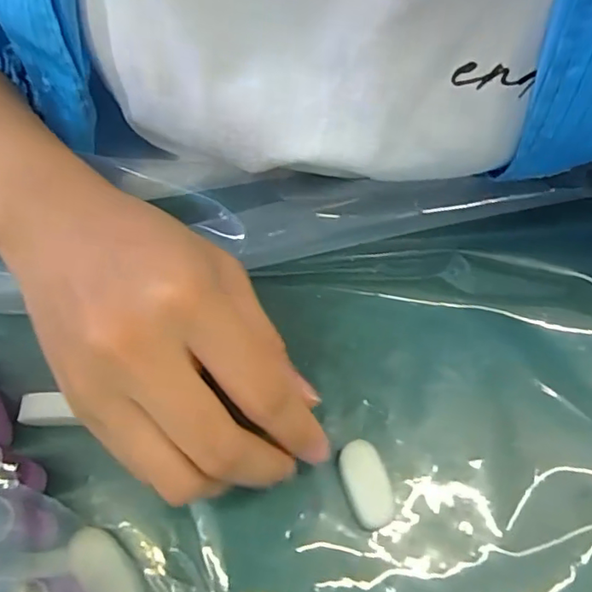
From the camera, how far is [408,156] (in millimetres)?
215

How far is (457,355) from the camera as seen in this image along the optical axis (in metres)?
0.254

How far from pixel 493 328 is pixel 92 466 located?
184 mm

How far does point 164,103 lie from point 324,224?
89 mm

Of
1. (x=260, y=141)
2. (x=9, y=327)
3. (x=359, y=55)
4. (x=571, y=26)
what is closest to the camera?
(x=571, y=26)

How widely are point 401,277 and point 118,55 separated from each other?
0.153m

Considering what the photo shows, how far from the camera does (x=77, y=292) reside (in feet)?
0.607

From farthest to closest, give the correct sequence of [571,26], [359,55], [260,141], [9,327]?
[9,327] → [260,141] → [359,55] → [571,26]

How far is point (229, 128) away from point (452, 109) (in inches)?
3.27

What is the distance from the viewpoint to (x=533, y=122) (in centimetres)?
19.5

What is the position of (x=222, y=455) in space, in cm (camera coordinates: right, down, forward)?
(-2.3, 5.1, 17.8)

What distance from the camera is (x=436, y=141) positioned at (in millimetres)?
209

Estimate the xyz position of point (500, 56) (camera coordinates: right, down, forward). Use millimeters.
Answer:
(66, -78, 183)

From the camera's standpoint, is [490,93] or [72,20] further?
[72,20]

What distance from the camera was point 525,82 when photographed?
187 mm

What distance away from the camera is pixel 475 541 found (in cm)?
21.8

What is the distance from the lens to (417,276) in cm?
26.1

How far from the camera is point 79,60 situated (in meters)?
0.237

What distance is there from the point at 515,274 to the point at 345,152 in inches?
4.25

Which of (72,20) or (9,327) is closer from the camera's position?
(72,20)

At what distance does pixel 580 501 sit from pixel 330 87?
0.189 metres

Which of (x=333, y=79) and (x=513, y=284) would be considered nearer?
(x=333, y=79)

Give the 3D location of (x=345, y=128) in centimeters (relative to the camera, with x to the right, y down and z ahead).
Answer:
(1.8, -6.1, 20.5)
